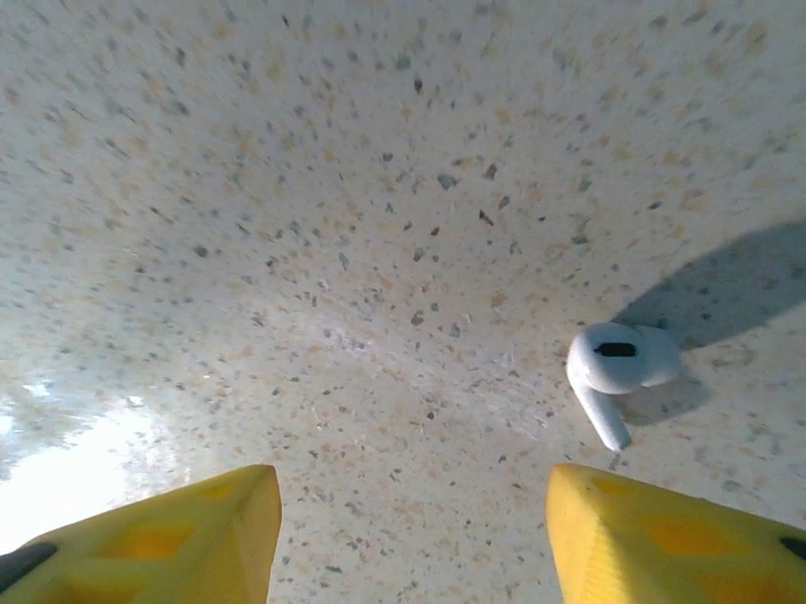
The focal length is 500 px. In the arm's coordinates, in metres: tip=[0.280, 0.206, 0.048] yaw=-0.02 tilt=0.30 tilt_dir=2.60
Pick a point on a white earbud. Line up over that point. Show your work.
White earbud: pixel (613, 359)
Where the gripper would land: (450, 396)
Error right in the image ≈ 0.037 m
Error up in the image ≈ 0.020 m
Image right, in the arm's axes = (cos(yaw), sin(yaw)) = (cos(-0.02), sin(-0.02)) = (1.000, -0.020)
Image up, in the arm's axes = (-sin(yaw), cos(yaw)) = (0.020, 1.000)
Move = error right * image right + error up * image up = 0.037 * (1.000, -0.020) + 0.020 * (0.020, 1.000) = (0.037, 0.019) m
New position = tip + move = (0.280, 0.206) + (0.037, 0.019) = (0.317, 0.225) m
Distance to move = sqrt(0.037^2 + 0.019^2) = 0.042 m
Lined up to begin with (within 0.02 m)? 0.042 >= 0.02, so no
